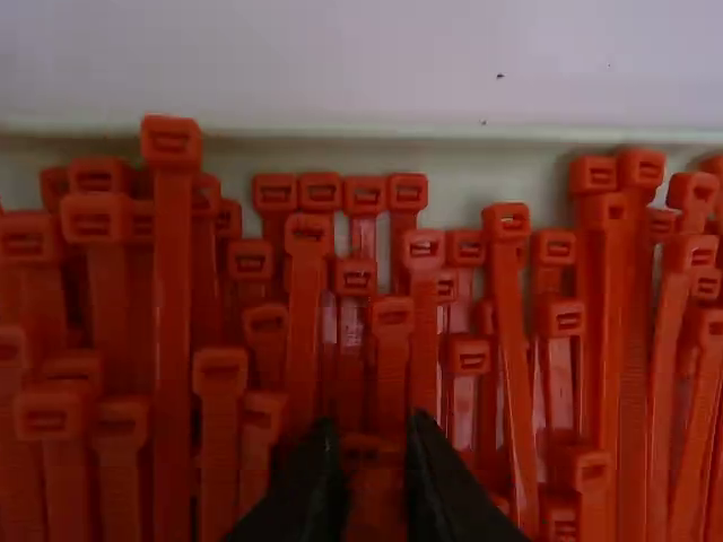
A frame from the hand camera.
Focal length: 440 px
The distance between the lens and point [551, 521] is 9.5 centimeters.
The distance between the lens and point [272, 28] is 9.8 centimeters.
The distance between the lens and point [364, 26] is 10.2 centimeters.
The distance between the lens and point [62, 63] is 9.0 centimeters.
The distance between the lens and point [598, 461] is 9.5 centimeters.
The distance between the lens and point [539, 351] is 10.0 centimeters.
